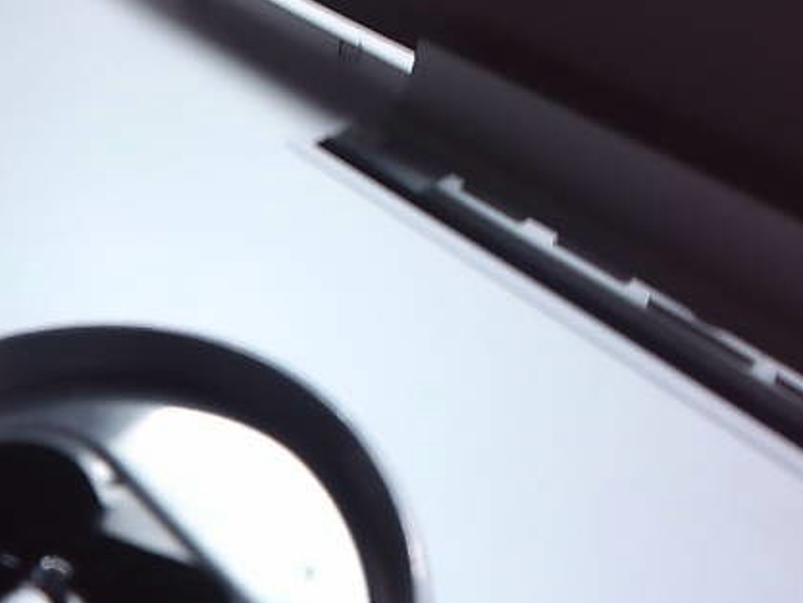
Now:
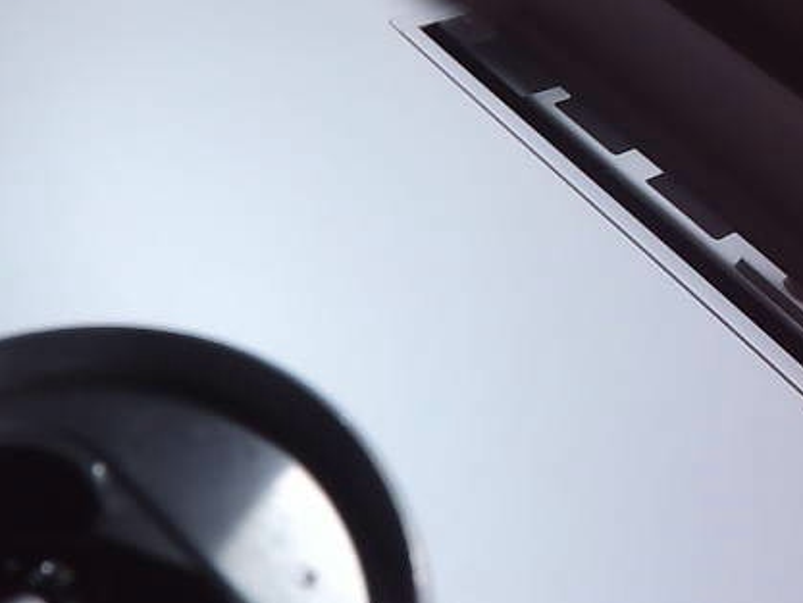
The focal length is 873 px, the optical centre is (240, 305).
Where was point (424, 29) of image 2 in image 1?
[321, 144]
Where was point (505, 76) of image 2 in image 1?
[400, 171]
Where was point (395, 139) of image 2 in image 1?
[308, 247]
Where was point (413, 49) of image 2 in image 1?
[312, 160]
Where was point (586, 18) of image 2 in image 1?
[462, 110]
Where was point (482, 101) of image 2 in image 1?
[382, 199]
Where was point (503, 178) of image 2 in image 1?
[412, 263]
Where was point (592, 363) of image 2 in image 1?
[520, 416]
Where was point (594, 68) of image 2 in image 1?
[479, 152]
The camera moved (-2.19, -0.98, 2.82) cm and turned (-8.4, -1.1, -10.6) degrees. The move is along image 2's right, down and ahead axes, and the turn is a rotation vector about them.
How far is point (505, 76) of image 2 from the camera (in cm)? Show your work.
Same point in image 1: (400, 171)
Lens distortion: small
With the camera's turn undone = (400, 171) rotated by (8.4, 1.1, 10.6) degrees = (457, 71)
Parallax in x = 457 - 505 = -48 px
Pixels from centre = 457 - 240 = 217 px
Depth = (focal length * move right - pixels from centre * move ahead) / parallax = (873 * (-2.19) - 217 * 2.82) / (-48) = (-1911.87 - 611.94) / (-48) = -2523.81 / (-48) = 52.6 cm
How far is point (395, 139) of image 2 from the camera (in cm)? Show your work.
Same point in image 1: (308, 247)
Lens distortion: small
With the camera's turn undone = (308, 247) rotated by (8.4, 1.1, 10.6) degrees = (348, 132)
Parallax in x = 348 - 395 = -47 px
Pixels from centre = 348 - 240 = 108 px
Depth = (focal length * move right - pixels from centre * move ahead) / parallax = (873 * (-2.19) - 108 * 2.82) / (-47) = (-1911.87 - 304.56) / (-47) = -2216.43 / (-47) = 47.2 cm
